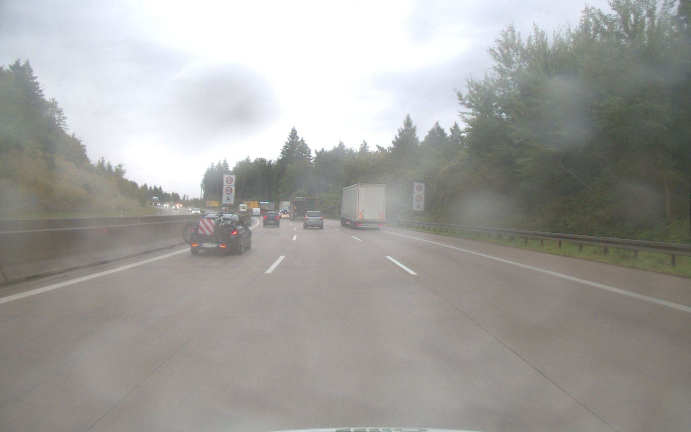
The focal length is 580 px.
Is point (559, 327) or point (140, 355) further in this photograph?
point (559, 327)

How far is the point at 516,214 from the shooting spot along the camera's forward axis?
42082mm

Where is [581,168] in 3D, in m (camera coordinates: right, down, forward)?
(14.45, -2.61, 36.45)

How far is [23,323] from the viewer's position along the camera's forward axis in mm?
7874

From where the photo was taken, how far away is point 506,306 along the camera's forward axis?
31.9ft

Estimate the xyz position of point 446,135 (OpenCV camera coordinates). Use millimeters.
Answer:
(10083, -7777, 61638)

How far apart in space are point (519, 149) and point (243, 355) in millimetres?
36357

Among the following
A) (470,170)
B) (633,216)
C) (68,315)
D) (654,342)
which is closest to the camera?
(654,342)

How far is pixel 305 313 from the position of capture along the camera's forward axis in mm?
8997

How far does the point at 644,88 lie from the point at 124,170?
2143 cm

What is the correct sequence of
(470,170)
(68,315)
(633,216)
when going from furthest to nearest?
1. (470,170)
2. (633,216)
3. (68,315)

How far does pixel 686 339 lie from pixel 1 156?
81820 mm

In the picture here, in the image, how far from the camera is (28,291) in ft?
36.7

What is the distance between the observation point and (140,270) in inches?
608

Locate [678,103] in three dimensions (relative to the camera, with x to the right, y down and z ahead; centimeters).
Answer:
(1389, -442, 2469)

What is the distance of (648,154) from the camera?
2606 cm

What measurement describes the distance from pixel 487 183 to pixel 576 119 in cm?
1750

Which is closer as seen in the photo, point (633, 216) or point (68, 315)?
point (68, 315)

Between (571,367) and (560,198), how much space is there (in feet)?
104

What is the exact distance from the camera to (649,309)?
31.2 ft

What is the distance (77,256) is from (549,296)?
11.8m

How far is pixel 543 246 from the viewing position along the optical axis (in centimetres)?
2626
